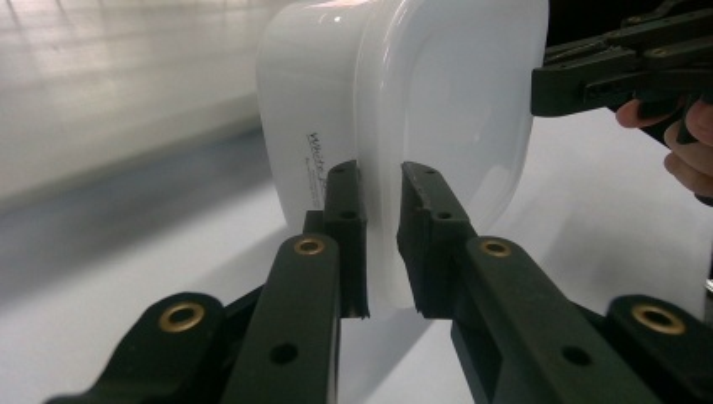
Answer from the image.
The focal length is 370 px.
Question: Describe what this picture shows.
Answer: A black gripper has its two jaws at the rim of a white plastic container tipped on its side, while a hand holds another black gripper at the right.

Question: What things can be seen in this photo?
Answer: White plastic container, black grippers, part of a hand

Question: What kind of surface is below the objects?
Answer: A plain white surface

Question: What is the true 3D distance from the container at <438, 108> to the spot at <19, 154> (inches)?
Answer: 7.5 inches.

